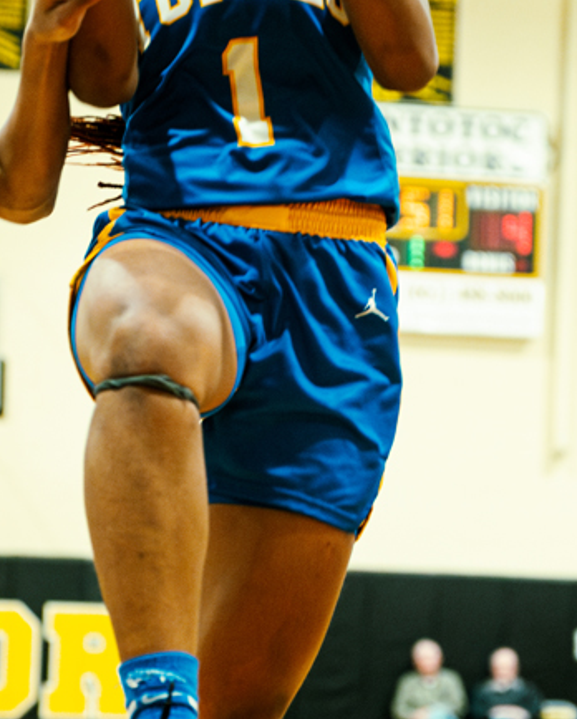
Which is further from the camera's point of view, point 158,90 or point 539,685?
point 539,685

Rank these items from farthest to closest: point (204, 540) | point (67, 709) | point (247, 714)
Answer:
1. point (67, 709)
2. point (247, 714)
3. point (204, 540)

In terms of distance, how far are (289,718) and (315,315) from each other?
12.6 m

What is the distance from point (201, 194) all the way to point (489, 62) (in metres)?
13.7

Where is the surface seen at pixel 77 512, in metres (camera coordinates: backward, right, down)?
(-15.62, -1.81, 1.32)

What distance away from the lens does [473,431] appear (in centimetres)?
1611

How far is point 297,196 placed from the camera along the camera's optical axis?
9.80 ft

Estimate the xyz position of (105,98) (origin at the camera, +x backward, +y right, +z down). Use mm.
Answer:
(-3059, -307, -439)

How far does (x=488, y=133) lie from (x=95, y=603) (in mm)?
5399

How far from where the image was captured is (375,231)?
309 cm

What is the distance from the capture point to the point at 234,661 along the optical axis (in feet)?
10.1

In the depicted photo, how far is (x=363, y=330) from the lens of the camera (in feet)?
10.1

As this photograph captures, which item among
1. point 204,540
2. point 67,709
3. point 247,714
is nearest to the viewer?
point 204,540

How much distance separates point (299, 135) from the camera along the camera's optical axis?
119 inches

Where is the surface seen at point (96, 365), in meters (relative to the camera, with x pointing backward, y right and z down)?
(-2.66, -0.28, 0.01)

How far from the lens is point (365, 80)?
316 centimetres

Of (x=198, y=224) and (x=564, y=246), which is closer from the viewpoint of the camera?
(x=198, y=224)

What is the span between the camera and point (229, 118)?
9.82 feet

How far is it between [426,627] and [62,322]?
4088 millimetres

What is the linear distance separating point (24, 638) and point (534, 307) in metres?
5.32

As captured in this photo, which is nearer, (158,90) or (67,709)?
(158,90)

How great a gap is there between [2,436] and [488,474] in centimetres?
428

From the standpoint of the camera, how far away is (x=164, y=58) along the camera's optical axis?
3.03 m
